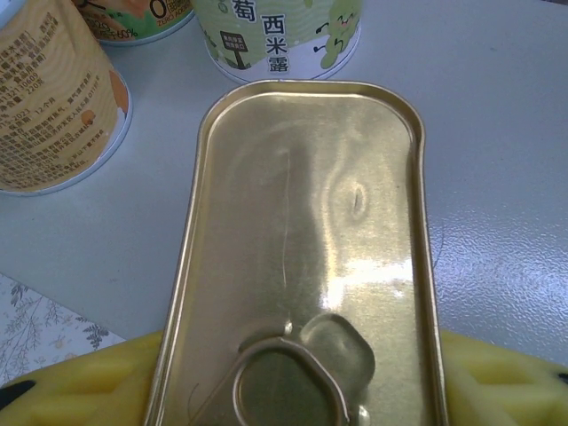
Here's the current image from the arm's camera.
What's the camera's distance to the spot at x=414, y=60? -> Approximately 155mm.
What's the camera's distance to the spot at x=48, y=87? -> Approximately 110mm.
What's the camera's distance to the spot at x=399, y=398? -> Approximately 65mm.
